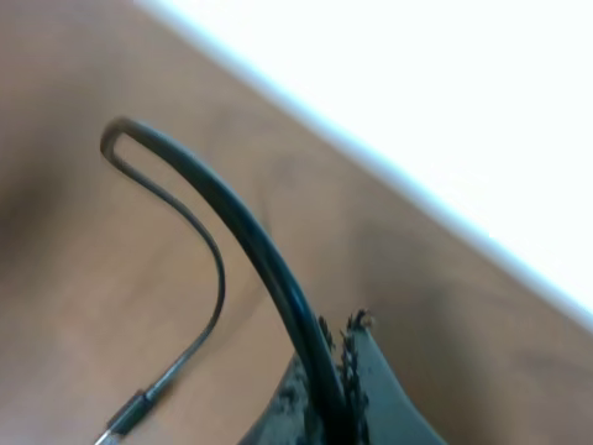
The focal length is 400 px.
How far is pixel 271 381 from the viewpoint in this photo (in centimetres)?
30.7

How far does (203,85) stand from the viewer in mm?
448

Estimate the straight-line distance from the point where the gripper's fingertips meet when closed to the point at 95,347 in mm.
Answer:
252

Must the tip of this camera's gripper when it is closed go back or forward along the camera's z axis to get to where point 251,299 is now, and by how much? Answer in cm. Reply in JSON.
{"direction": "forward", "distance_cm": 24.2}

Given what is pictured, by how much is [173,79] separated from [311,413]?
0.440 m

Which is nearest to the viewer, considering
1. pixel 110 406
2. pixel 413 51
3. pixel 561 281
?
pixel 110 406

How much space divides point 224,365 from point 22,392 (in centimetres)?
12.6

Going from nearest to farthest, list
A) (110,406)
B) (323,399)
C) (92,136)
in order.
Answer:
(323,399), (110,406), (92,136)

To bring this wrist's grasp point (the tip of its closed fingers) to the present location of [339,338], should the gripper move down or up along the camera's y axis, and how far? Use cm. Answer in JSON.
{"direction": "down", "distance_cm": 6.4}

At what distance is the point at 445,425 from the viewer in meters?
0.320

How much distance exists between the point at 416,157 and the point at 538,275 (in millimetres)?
186

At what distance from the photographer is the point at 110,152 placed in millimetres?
376

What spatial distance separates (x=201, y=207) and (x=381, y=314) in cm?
18.9

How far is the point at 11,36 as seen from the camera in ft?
1.364

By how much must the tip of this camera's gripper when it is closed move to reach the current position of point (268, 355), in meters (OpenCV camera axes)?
(-0.028, 0.070, 0.222)

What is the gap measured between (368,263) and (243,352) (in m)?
0.143

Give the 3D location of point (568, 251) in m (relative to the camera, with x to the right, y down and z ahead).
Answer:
(0.275, 0.029, 0.382)

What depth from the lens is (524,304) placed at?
1.320 feet

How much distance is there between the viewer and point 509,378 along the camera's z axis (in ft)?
1.162

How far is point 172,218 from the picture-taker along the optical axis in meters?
0.357

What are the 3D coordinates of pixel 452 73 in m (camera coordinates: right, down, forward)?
(0.140, -0.134, 0.348)

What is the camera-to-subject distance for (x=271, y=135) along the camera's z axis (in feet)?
1.428

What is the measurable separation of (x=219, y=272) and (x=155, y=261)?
52 millimetres

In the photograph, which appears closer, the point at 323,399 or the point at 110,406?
the point at 323,399

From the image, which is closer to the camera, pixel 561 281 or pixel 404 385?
pixel 404 385

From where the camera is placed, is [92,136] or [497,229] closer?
[92,136]

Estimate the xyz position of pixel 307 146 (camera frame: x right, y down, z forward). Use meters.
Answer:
(0.012, -0.083, 0.440)
